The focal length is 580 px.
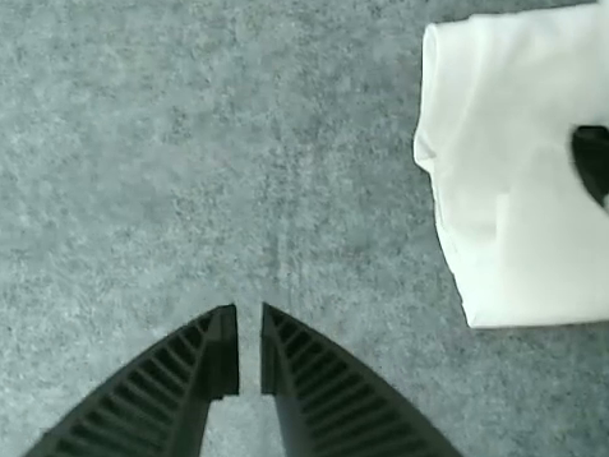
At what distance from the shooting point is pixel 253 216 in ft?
0.944

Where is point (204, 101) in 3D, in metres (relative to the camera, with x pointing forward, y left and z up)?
(0.293, 0.051, 0.065)

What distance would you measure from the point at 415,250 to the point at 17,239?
0.210 metres

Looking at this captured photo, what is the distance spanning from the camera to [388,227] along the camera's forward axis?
28.0 centimetres

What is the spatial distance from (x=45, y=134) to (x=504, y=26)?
236 mm

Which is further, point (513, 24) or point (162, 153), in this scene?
point (162, 153)

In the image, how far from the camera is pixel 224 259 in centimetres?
28.9

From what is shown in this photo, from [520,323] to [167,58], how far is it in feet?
0.707

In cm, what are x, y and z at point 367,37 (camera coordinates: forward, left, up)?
(28.5, -3.1, 9.4)

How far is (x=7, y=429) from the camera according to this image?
30.1cm

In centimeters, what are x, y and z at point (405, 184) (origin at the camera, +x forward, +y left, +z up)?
(27.9, -4.8, 2.1)

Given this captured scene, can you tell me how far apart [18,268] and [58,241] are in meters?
0.027

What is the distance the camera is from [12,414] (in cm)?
30.1

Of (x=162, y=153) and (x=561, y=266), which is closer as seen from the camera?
(x=561, y=266)

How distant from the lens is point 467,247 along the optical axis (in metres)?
0.273

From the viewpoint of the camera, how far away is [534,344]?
10.63 inches

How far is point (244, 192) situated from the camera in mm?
289

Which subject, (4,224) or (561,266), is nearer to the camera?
(561,266)

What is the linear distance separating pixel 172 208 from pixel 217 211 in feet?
0.079

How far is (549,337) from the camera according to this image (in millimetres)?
269

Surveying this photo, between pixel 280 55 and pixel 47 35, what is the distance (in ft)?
0.428
